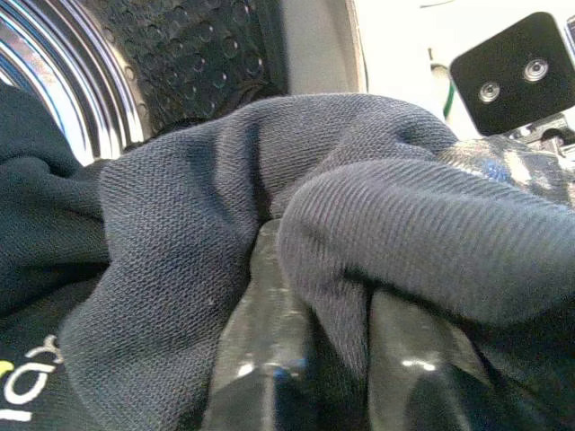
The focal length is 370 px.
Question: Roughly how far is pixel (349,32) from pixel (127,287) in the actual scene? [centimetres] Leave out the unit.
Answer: 24.6

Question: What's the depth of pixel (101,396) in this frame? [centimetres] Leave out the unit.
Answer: 7.0

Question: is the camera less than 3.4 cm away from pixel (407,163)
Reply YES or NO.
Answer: NO.

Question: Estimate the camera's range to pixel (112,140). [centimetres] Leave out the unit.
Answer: 59.6

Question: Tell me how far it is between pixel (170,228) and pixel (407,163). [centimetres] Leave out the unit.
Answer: 4.6

